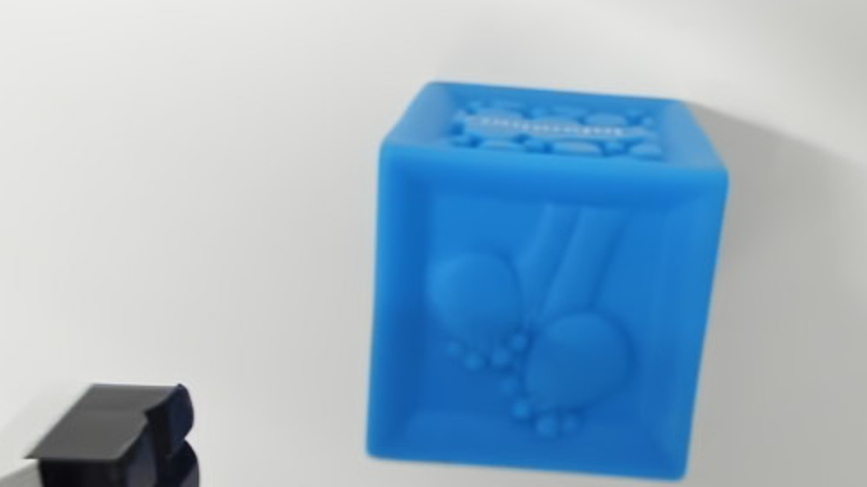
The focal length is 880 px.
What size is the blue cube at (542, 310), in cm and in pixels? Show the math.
True size ≈ 7.3 cm
Endpoints: (531, 466), (559, 94)
Size in pixels = √((559 − 531)² + (466 − 94)²) = 373 px
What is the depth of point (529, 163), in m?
0.141
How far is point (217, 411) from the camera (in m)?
0.206
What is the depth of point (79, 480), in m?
0.089
